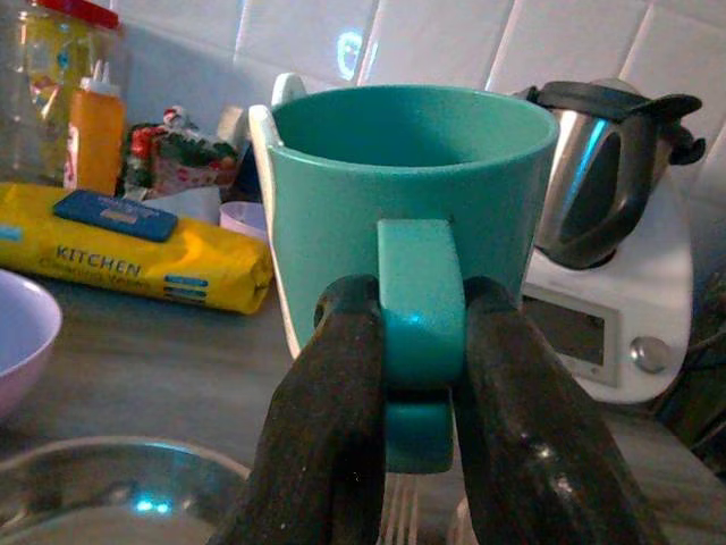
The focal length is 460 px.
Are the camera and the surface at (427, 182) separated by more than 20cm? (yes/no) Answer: no
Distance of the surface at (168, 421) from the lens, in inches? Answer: Looks like 11in.
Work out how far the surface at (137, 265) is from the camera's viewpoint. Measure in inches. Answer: It's about 14in away.
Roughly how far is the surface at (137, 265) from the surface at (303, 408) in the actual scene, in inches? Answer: Around 14in.
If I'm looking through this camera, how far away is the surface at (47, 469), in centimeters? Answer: Roughly 19cm.
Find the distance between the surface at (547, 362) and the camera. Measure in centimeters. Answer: 6cm or so.
